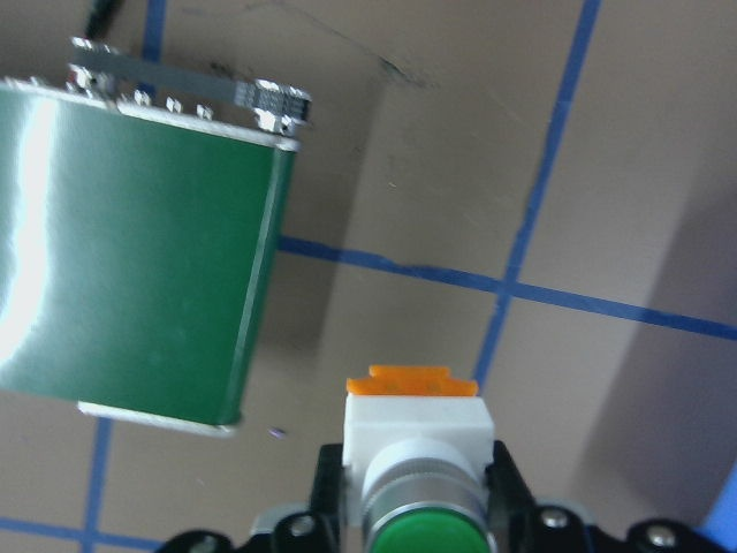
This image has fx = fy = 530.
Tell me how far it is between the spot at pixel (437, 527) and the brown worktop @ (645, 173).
28.3 cm.
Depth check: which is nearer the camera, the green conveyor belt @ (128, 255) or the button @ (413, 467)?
The button.
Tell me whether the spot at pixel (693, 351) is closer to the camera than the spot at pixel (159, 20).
No.
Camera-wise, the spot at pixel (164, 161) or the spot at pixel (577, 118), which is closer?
The spot at pixel (164, 161).
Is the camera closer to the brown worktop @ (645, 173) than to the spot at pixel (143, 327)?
No.
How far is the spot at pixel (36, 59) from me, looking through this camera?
29.1 cm.
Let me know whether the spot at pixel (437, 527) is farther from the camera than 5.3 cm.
Yes.
